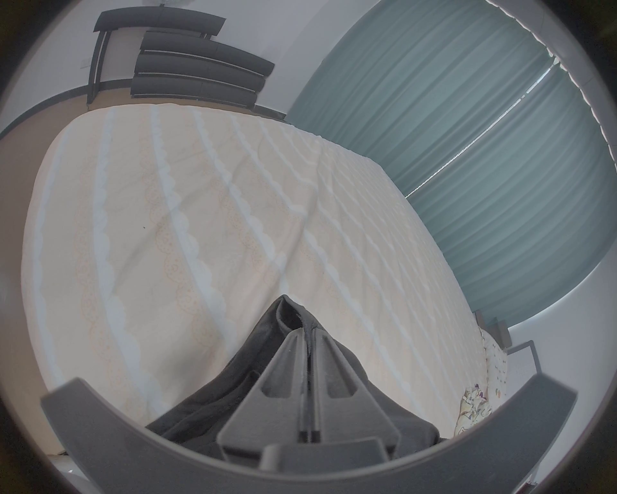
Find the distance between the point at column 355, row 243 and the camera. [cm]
29.8

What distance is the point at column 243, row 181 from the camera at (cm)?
21.9

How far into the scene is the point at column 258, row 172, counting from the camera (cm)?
24.8

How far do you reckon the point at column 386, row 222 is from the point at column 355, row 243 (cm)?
23.5

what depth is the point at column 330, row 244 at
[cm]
25.4

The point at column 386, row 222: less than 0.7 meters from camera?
yep

